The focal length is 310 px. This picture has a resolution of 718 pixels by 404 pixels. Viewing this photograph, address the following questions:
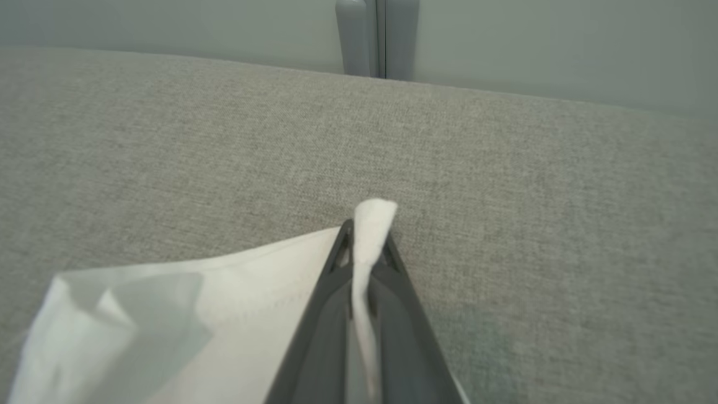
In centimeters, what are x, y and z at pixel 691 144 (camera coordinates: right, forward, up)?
(13.1, 11.7, 2.3)

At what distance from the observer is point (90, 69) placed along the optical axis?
143 millimetres

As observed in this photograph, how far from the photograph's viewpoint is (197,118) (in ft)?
0.406

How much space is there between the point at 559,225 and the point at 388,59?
1.173ft

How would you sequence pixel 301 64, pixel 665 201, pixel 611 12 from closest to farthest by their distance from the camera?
pixel 665 201 < pixel 611 12 < pixel 301 64

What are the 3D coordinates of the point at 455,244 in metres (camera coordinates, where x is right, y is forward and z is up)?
(0.030, 0.095, -0.013)

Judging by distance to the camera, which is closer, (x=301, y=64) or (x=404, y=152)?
(x=404, y=152)

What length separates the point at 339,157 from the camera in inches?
4.45

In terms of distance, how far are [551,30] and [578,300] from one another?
35.9cm

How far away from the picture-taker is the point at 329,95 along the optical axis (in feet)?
0.443

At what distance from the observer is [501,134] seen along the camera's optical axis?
12.2 cm

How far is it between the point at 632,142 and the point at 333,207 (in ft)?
0.390

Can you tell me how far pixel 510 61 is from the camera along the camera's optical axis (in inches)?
14.69

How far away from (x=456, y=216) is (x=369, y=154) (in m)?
0.038

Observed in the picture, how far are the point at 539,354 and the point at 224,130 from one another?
5.03 inches

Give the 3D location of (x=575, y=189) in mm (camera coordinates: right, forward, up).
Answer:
(75, 106, 4)

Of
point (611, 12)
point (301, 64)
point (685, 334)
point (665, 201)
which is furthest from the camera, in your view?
point (301, 64)

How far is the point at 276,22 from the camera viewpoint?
0.392 metres

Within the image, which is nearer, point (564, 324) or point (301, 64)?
point (564, 324)

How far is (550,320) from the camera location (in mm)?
83

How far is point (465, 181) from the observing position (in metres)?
0.108

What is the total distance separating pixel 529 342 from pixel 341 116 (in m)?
0.100

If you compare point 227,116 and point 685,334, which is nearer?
point 685,334
